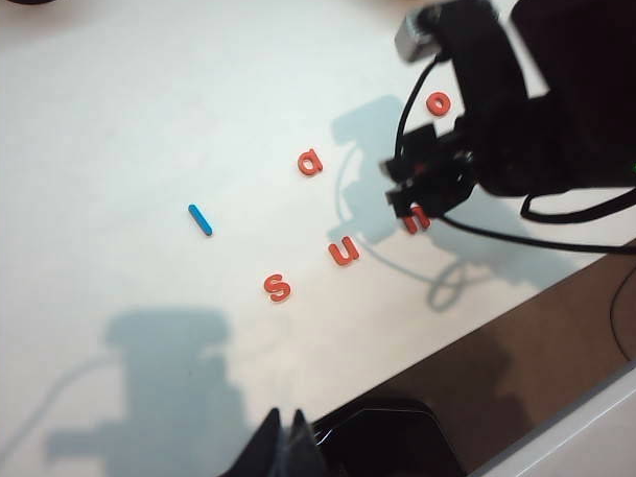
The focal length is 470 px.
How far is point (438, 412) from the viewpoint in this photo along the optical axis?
1.106 m

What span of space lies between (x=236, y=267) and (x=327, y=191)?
11.2cm

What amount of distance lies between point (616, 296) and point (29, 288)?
1341 millimetres

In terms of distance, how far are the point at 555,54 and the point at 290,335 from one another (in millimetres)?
296

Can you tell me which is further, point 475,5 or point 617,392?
point 617,392

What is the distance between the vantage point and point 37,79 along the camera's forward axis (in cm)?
44.2

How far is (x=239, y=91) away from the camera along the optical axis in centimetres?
46.6

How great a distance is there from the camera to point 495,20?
291mm

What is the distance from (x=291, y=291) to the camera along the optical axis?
1.389ft

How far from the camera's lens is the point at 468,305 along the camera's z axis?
44.1cm

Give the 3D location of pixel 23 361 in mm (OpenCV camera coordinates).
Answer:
(-232, 97, 382)

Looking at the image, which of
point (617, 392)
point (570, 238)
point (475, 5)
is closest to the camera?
point (475, 5)

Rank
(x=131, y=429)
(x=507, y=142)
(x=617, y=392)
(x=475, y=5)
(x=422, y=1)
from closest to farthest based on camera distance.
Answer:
(x=507, y=142)
(x=475, y=5)
(x=131, y=429)
(x=617, y=392)
(x=422, y=1)

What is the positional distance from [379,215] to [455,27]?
7.79 inches

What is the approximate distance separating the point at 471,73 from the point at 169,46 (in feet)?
1.023

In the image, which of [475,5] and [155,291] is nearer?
[475,5]

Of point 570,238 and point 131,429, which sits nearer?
point 131,429

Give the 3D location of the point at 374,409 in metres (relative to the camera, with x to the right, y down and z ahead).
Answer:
(0.118, 0.359, 0.993)

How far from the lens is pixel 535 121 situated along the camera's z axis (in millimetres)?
257

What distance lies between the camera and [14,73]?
1.447 feet

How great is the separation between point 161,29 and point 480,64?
1.080 ft

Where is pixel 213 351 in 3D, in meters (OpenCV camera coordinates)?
(-0.088, 0.095, 0.402)

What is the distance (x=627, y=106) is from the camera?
7.70 inches
